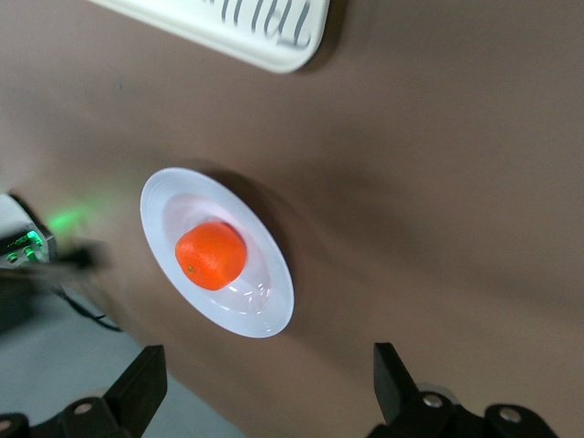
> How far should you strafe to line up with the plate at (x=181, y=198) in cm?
left by 11.0
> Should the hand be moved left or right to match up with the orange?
left
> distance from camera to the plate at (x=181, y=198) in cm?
38.4
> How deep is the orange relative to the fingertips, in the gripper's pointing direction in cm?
20.0
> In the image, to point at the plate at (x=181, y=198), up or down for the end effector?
up
